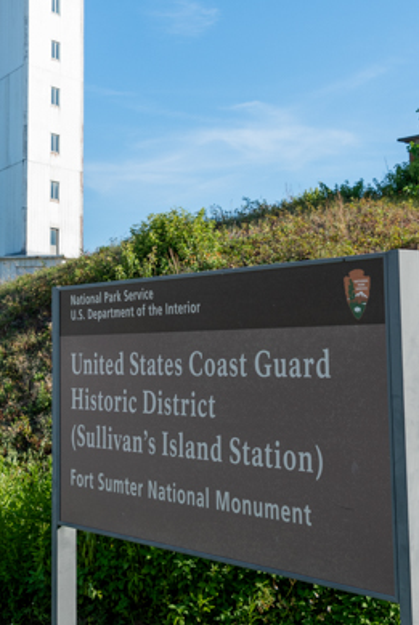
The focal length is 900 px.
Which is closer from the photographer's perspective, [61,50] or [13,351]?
[13,351]

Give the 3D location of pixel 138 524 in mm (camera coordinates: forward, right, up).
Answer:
(3965, -299, -884)

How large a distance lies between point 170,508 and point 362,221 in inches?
354

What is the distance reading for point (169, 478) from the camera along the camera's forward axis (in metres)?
3.79

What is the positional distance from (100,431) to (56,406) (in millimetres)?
372

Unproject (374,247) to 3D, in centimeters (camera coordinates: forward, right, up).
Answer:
(1071, 197, 78)

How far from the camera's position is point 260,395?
3.35 meters

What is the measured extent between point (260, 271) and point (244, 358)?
335 mm

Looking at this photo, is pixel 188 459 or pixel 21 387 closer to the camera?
pixel 188 459

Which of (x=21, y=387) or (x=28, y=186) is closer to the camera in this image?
(x=21, y=387)

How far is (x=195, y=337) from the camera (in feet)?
12.0

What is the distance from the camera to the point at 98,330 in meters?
4.22

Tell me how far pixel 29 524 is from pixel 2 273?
26.2m

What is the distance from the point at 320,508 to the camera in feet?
10.2

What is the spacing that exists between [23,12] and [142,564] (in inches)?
1130

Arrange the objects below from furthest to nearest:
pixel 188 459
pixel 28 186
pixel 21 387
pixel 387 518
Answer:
pixel 28 186 → pixel 21 387 → pixel 188 459 → pixel 387 518

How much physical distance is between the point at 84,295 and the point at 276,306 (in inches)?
53.7

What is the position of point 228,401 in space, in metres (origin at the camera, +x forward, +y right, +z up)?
(3.50, 0.07, -0.33)

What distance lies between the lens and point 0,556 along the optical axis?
6.00 metres

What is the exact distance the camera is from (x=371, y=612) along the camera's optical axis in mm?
5221

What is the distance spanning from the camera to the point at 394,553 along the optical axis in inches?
113

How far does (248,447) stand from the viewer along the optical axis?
3415 millimetres

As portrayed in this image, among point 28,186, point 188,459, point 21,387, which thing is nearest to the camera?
point 188,459
